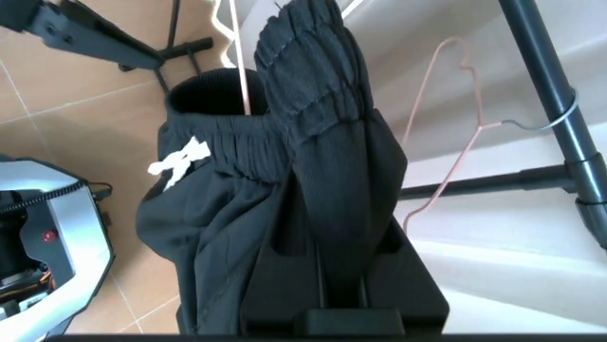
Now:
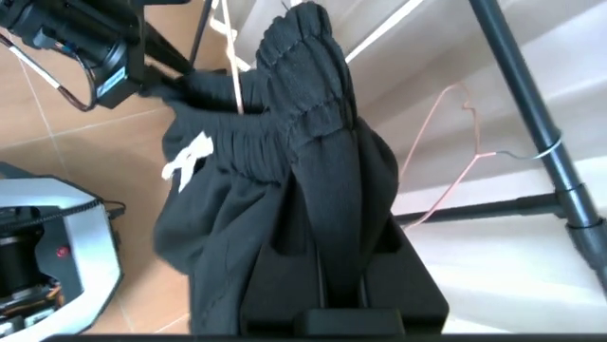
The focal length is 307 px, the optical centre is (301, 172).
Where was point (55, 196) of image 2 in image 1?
[36, 179]
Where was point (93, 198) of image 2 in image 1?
[76, 180]
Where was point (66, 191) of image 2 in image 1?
[47, 174]
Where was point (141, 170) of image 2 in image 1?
[127, 150]
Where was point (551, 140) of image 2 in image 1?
[569, 101]
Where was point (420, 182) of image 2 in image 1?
[418, 153]
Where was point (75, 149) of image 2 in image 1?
[56, 129]
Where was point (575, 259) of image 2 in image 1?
[581, 232]
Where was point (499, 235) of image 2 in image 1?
[501, 206]
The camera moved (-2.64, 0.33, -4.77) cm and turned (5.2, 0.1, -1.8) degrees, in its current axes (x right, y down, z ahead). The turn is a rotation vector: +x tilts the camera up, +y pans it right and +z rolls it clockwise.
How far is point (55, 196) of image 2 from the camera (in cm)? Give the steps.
Same point in image 1: (36, 179)
Lens distortion: small
With the camera's turn undone = (36, 179) rotated by (-5.2, -0.1, 1.8) degrees = (33, 199)
Shift in x = 33 − 55 = -22 px
Pixels from centre = 33 − 301 = -268 px
Depth = (focal length × move right − pixels from centre × move ahead) / shift = (307 × (-2.64) − (-268) × (-4.77)) / (-22) = (-810.48 − 1278.36) / (-22) = -2088.84 / (-22) = 94.9 cm
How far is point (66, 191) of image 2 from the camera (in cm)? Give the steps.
Same point in image 1: (47, 174)
Lens distortion: small
With the camera's turn undone = (47, 174) rotated by (-5.2, -0.1, 1.8) degrees = (45, 194)
Shift in x = 45 − 66 = -21 px
Pixels from centre = 45 − 301 = -256 px
Depth = (focal length × move right − pixels from centre × move ahead) / shift = (307 × (-2.64) − (-256) × (-4.77)) / (-21) = (-810.48 − 1221.12) / (-21) = -2031.6 / (-21) = 96.7 cm
